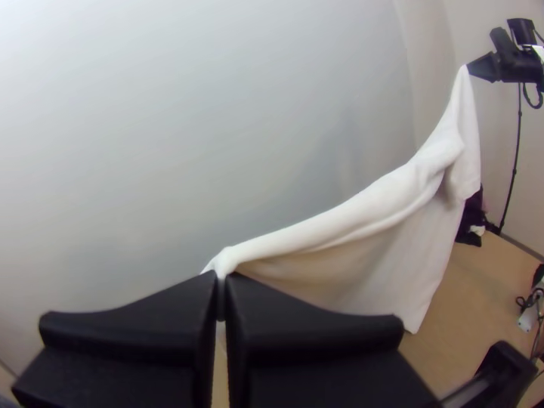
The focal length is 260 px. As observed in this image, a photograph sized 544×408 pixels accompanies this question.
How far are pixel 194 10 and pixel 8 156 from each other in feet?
1.719

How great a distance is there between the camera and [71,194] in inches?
16.71

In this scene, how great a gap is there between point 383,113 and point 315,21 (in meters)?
0.440

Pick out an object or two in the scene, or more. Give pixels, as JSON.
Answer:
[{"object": "shirt", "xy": [359, 250]}]

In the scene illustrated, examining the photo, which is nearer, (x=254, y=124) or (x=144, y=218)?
(x=144, y=218)

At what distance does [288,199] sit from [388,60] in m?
0.725

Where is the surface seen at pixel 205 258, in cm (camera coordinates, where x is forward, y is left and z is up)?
(65.1, 16.9, -14.1)

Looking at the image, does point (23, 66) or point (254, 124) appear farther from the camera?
point (254, 124)

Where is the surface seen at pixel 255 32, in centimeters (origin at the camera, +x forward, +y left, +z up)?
(55.3, 2.0, 42.8)

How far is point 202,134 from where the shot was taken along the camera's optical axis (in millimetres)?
556

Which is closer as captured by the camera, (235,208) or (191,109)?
(191,109)

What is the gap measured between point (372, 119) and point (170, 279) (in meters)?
0.852

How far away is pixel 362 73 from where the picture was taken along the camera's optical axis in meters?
0.791

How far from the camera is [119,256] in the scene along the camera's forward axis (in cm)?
52.0

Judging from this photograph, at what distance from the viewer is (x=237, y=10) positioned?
50.9cm

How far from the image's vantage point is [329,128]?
76.3 cm

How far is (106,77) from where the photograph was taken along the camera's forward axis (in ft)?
1.325

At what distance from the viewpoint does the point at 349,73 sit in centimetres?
75.7
